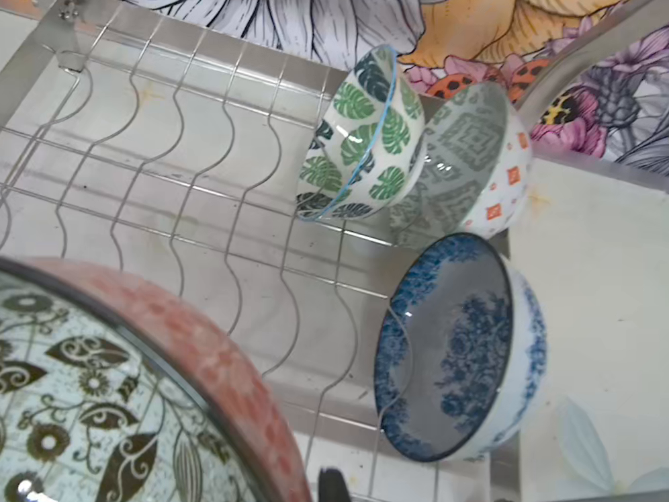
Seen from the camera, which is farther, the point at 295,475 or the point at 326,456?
the point at 326,456

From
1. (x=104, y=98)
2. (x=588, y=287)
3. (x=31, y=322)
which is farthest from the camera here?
(x=588, y=287)

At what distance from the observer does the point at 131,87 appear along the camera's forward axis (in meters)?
0.390

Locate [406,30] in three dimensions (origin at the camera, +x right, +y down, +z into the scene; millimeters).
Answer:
(65, -193, 423)

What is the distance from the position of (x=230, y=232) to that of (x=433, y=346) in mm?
170

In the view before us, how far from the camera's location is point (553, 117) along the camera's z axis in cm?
48.8

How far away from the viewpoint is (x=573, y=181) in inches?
18.48

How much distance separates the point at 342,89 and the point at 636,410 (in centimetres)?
32.4

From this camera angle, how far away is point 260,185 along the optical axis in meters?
0.376

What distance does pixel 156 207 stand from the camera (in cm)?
34.4

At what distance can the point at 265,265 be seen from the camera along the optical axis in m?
0.346

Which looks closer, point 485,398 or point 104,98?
point 485,398

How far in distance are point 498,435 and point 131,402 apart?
6.47 inches

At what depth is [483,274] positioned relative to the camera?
0.275m

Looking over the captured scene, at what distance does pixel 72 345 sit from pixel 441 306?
23.7 centimetres

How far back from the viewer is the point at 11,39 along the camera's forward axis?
1.272 feet

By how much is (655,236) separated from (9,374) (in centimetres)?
52.8

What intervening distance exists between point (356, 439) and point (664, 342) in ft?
0.935

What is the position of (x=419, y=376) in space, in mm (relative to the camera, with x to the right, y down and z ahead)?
(53, 76, 297)

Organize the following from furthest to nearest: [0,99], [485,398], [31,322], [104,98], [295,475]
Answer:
[104,98] → [0,99] → [485,398] → [31,322] → [295,475]

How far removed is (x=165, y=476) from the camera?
0.123 meters

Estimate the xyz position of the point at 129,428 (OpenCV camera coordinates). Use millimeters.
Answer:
(-57, 46, 122)

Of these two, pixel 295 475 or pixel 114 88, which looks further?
pixel 114 88
